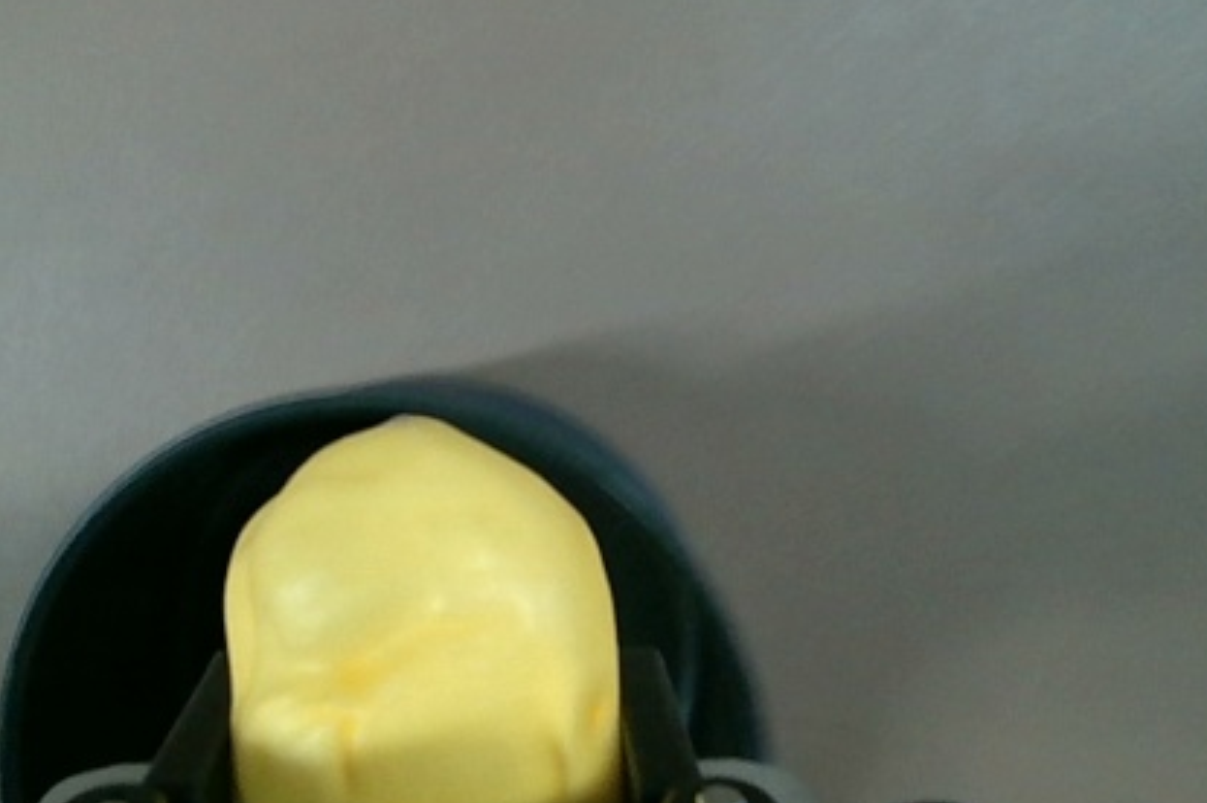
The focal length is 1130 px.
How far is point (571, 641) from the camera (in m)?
0.134
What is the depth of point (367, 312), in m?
0.324
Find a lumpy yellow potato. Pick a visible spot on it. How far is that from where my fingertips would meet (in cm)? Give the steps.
Where the fingertips would meet: pixel (438, 702), depth ≈ 16.4 cm
Lumpy yellow potato: pixel (420, 615), depth ≈ 12.9 cm
Ahead = object depth - fingertip depth = 12.9 - 16.4 = -3.5 cm
Right of the fingertips ≈ 0.0 cm
Down from the fingertips ≈ -2.3 cm
Total distance = sqrt(ahead^2 + right^2 + down^2) = sqrt((-3.5)^2 + 0.0^2 + (-2.3)^2) = 4.2 cm
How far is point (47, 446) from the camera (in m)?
0.335
